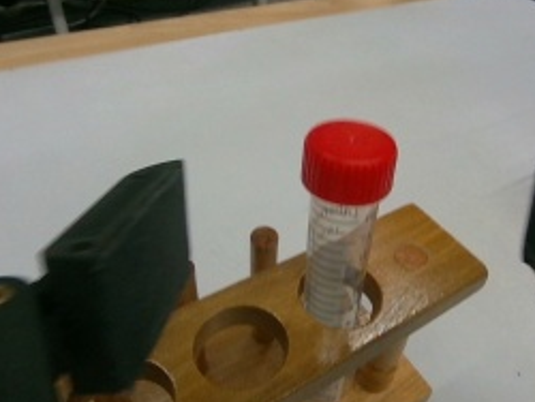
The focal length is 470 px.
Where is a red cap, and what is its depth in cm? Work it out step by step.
Pixel: (349, 148)
Endpoints: (305, 156), (391, 168)
Apparent size = √((391 − 305)² + (168 − 156)²) = 87 px
True size ≈ 1.9 cm
Depth = focal length × true size / apparent size = 470 × 1.9 / 87 = 10.3 cm
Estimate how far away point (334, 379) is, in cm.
11.6
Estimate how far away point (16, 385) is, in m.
0.04
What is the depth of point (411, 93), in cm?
39.3
